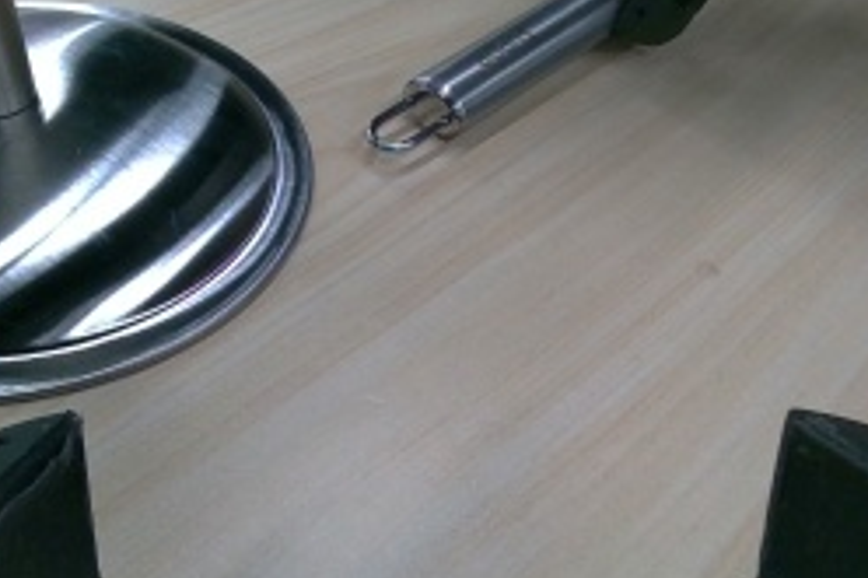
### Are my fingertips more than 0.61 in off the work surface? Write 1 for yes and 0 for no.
1

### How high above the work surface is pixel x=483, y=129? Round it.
0 in

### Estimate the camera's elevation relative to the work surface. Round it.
5 in

